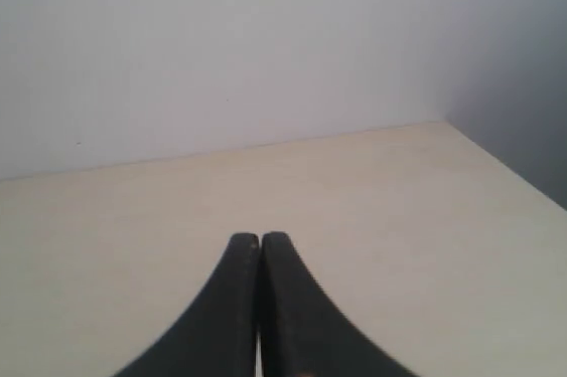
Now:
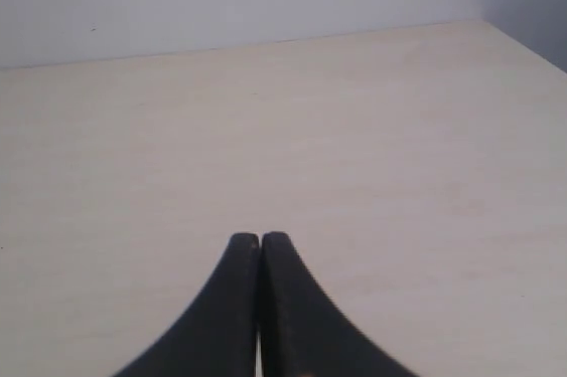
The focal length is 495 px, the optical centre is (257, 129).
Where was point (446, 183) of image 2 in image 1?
[423, 305]
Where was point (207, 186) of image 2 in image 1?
hidden
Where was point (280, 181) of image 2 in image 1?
hidden
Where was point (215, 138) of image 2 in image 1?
[202, 257]
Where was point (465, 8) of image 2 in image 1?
[433, 112]
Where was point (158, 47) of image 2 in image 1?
[147, 157]
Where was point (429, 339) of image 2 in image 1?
out of view
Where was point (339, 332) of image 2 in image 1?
on the gripper
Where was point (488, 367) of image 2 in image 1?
out of view
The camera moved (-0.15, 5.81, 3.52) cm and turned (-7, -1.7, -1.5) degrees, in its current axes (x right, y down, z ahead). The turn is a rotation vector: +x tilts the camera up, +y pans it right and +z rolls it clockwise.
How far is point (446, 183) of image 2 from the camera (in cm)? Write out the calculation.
In image 1: (423, 305)
Lens distortion: small
Corrected for the turn = (423, 305) rotated by (7, 1.7, 1.5) degrees = (430, 245)
Disparity in y = 245 − 183 = 62 px
Pixels from centre = 245 − 129 = 116 px
Depth = (focal length × move down − pixels from centre × move ahead) / disparity = (495 × 5.81 − 116 × 3.52) / 62 = (2875.95 − 408.32) / 62 = 2467.63 / 62 = 39.8 cm
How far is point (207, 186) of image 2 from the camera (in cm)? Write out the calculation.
In image 1: hidden, so can't triangulate
Depth ≈ 42.0 cm
